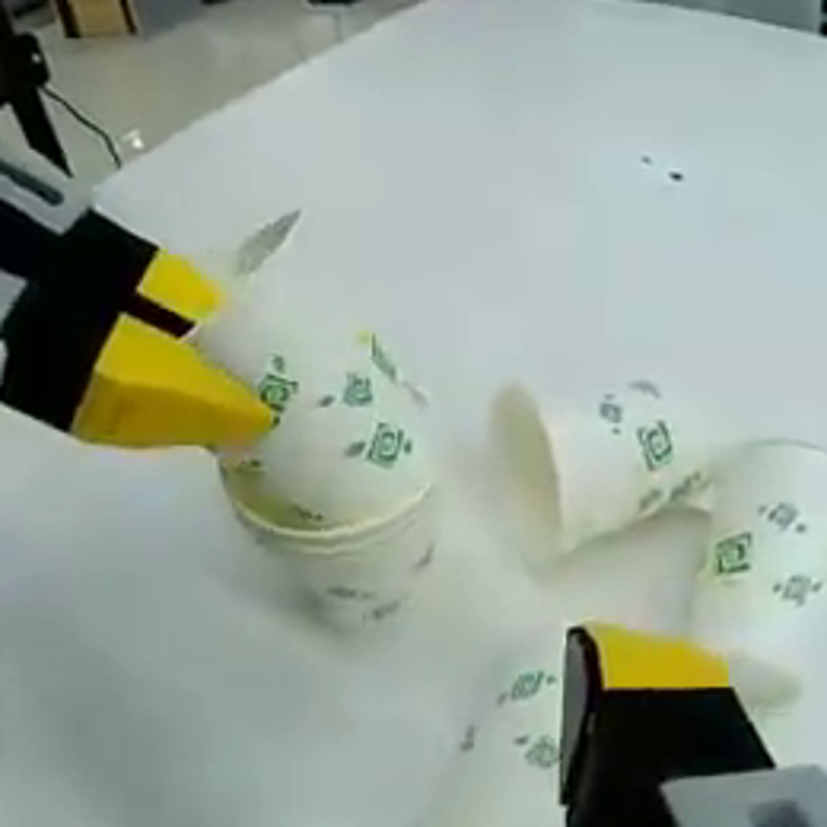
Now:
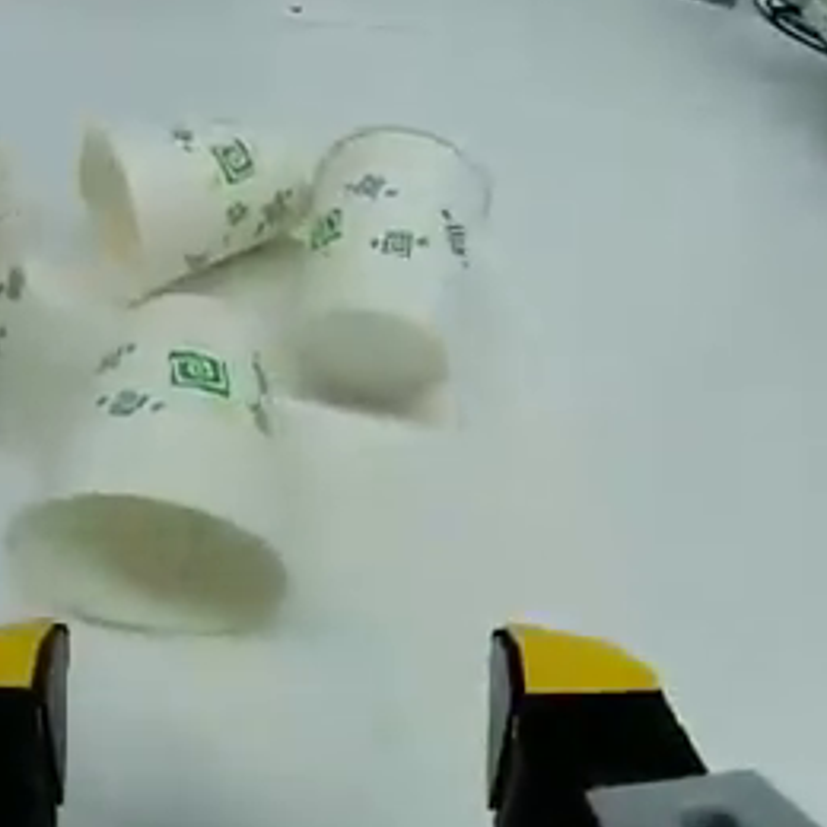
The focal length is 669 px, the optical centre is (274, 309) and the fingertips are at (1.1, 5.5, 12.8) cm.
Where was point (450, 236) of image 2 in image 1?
out of view
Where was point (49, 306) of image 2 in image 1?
[451, 553]
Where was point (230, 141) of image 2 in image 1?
[654, 423]
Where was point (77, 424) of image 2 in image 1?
[491, 754]
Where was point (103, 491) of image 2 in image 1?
out of view
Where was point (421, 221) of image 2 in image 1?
[819, 561]
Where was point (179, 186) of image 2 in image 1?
[605, 474]
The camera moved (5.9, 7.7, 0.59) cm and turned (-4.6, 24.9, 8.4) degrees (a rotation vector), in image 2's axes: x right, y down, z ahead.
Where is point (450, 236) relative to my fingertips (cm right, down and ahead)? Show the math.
Same point in image 1: out of view, so can't triangulate
Depth ≈ 22.5 cm
Right of the camera ≈ 6.1 cm
Down from the camera ≈ -2.5 cm
Offset = (right, down, depth) - fingertips = (6.1, -2.5, 22.5) - (1.1, 5.5, 12.8) = (5.0, -8.0, 9.7) cm
Would closing now pinch that exact spot? no
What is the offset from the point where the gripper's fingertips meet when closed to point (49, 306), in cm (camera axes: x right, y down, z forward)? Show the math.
Same point in image 1: (451, 553)
Lens distortion: noticeable, but triangulation still works here
Corrected for the turn = (451, 553) rotated by (4.6, -24.9, -8.4) degrees = (184, 482)
Shift in y = 482 - 306 = 176 px
Pixels from centre = 482 - 309 = 173 px
Depth = (focal length · move down - pixels from centre · move ahead) / shift = (669 · 7.7 - 173 · 0.59) / 176 = (5151.3 - 102.07) / 176 = 5049.23 / 176 = 28.7 cm
Right of the camera ≈ -10.1 cm
Down from the camera ≈ -0.1 cm
Offset = (right, down, depth) - fingertips = (-10.1, -0.1, 28.7) - (1.1, 5.5, 12.8) = (-11.2, -5.6, 15.9) cm
Would closing now pinch that exact spot? no
